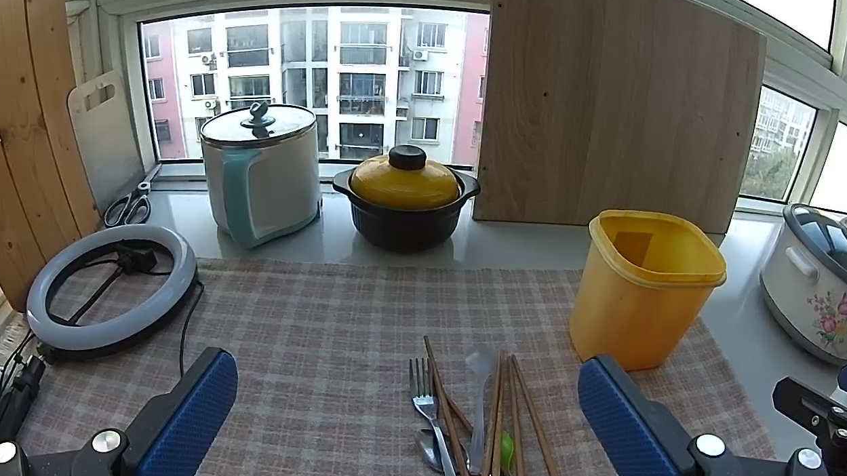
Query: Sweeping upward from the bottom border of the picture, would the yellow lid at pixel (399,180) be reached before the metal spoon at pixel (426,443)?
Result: no
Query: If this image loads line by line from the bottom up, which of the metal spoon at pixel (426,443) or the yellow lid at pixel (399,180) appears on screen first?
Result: the metal spoon
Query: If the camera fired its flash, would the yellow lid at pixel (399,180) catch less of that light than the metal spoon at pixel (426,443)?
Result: yes
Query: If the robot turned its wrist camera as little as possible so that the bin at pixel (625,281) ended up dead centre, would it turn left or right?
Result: right
